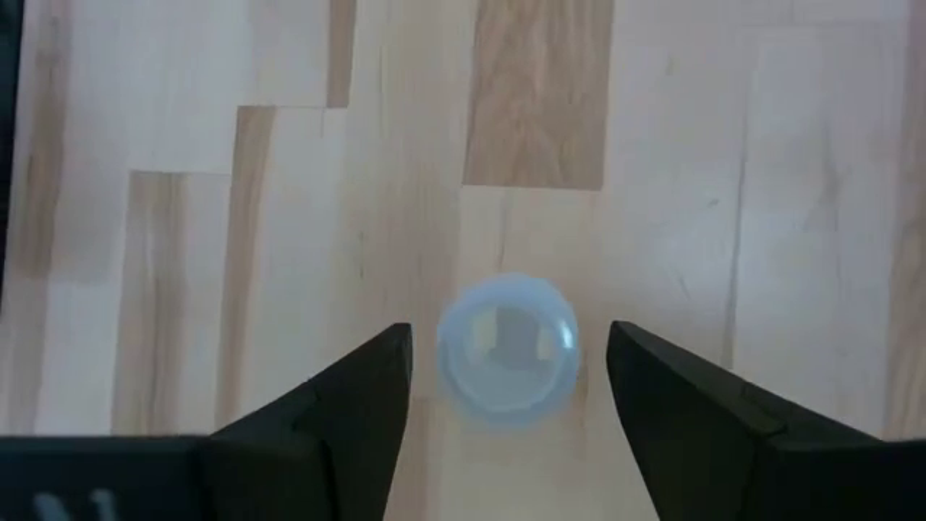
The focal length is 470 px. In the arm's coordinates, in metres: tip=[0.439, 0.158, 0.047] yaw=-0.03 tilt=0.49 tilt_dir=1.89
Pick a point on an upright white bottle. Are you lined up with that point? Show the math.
Upright white bottle: pixel (505, 349)
Where the gripper would land: (515, 343)
Gap right in the image ~ -0.001 m
Gap up in the image ~ 0.000 m
Image right, in the arm's axes = (cos(yaw), sin(yaw)) = (cos(-0.03), sin(-0.03)) = (1.000, -0.030)
Image up, in the arm's axes = (-sin(yaw), cos(yaw)) = (0.030, 1.000)
Move = gap right * image right + gap up * image up = -0.001 * (1.000, -0.030) + 0.000 * (0.030, 1.000) = (-0.001, 0.000) m
New position = tip + move = (0.439, 0.158) + (-0.001, 0.000) = (0.438, 0.158) m
Length of the move = sqrt((-0.001)**2 + 0.000**2) = 0.001 m
Lined up (within 0.02 m)? 0.001 < 0.02, so yes
